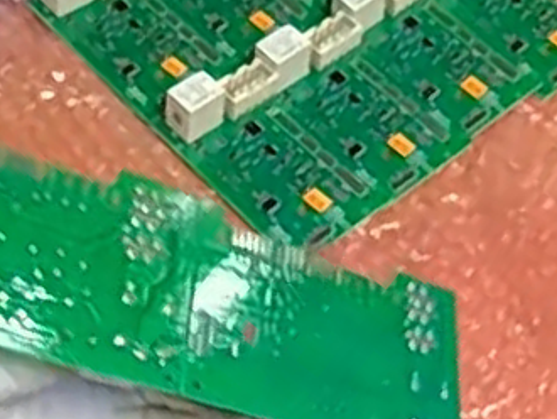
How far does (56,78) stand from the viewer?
484mm

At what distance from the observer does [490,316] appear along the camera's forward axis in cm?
43.2

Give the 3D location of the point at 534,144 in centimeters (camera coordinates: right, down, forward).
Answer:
(12.0, -3.1, 49.9)

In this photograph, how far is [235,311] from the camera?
29.7cm

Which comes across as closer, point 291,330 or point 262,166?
point 291,330

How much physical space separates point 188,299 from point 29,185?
0.177ft

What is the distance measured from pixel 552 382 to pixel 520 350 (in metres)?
0.017

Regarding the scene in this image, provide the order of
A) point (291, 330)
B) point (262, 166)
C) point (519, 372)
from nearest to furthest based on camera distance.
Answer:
point (291, 330)
point (519, 372)
point (262, 166)

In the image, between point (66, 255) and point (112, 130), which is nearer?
point (66, 255)

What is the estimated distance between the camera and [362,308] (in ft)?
1.075

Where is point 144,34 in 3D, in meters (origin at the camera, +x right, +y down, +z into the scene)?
(-0.066, -0.086, 0.513)

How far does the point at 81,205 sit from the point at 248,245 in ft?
0.180

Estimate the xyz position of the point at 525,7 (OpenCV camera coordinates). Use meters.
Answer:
(0.127, -0.104, 0.547)

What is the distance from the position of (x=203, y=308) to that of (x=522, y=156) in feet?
0.801

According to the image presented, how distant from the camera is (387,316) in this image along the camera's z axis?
0.332 meters

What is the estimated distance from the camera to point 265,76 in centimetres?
48.9

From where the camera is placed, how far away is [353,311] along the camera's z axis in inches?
12.77

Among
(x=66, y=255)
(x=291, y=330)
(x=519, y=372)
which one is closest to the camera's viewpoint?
(x=66, y=255)

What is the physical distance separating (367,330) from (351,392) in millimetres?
22

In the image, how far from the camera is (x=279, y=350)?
301mm

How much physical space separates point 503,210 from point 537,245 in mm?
21

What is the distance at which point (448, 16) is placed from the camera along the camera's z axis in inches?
21.21

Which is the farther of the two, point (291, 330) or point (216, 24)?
point (216, 24)
